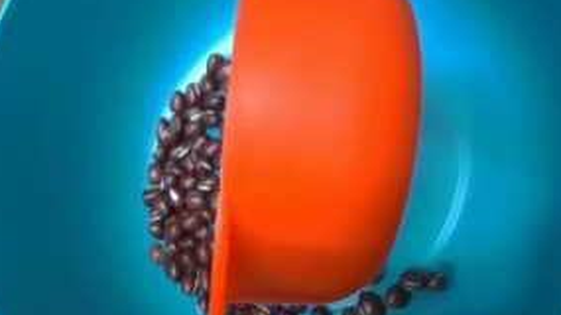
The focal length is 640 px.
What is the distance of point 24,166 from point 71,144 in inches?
0.79

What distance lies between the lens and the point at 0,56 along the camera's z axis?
184 millimetres

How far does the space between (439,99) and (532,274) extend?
0.063 m

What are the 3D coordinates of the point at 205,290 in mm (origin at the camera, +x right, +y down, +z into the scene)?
(-24, 42, 198)

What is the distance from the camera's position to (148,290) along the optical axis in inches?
7.97

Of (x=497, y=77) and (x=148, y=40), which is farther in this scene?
(x=148, y=40)

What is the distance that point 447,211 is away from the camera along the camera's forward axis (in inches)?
7.58

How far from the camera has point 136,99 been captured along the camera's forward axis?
0.223 metres

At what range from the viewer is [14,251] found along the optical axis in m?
0.175

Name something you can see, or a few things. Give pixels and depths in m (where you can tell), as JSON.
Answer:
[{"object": "orange scoop", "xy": [327, 119]}, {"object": "blue bowl", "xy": [81, 79], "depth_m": 0.206}]

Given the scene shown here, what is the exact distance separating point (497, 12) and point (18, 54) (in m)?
0.136

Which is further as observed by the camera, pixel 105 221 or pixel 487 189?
pixel 105 221

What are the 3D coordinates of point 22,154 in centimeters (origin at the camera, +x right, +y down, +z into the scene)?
(-7.8, -0.1, 18.9)

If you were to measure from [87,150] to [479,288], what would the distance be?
12.9cm

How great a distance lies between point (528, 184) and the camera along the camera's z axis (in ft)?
0.567

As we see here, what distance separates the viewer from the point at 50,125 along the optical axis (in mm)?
198

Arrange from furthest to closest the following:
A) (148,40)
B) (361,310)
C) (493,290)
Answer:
(148,40)
(361,310)
(493,290)

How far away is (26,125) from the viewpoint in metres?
0.191
